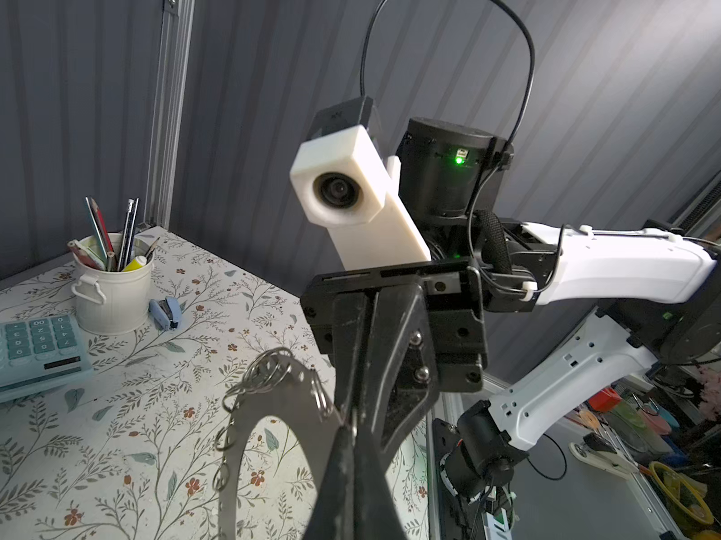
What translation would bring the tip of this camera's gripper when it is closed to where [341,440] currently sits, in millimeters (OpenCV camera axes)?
(-2, -6, -10)

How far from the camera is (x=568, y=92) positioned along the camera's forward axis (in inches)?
20.98

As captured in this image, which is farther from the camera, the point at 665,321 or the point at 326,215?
the point at 665,321

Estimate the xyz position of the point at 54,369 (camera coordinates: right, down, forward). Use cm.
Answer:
(-37.6, 11.4, 36.0)

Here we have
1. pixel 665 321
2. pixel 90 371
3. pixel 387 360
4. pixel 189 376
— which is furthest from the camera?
pixel 189 376

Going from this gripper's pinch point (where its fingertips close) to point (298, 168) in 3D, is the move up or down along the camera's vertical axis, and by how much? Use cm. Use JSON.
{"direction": "up", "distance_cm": 8.9}

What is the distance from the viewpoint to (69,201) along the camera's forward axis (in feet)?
1.692

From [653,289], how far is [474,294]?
270 millimetres

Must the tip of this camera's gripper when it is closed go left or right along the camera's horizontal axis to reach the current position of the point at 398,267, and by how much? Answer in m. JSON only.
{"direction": "right", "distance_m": 0.025}

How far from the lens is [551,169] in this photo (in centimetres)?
58.4

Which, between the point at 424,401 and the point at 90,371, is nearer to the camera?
the point at 424,401

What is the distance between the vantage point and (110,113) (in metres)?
0.523

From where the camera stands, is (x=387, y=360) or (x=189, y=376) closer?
(x=387, y=360)

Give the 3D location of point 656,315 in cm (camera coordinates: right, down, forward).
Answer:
(32.1, 4.6, 33.8)

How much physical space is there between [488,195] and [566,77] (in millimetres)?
459

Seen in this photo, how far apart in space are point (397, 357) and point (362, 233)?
6.1cm

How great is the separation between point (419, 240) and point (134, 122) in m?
0.680

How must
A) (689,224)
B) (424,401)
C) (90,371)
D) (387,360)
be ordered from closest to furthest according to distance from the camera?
(387,360) < (424,401) < (90,371) < (689,224)

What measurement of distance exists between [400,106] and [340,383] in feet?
1.850

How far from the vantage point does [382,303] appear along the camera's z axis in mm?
148

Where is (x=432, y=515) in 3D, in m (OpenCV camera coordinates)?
(0.106, 0.339, 0.450)

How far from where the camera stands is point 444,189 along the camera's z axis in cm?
21.1

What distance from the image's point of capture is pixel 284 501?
38.3 cm

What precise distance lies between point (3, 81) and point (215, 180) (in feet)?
1.115

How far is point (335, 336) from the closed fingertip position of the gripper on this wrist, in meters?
0.058

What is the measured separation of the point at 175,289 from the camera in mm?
577

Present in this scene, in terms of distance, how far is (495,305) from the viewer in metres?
0.244
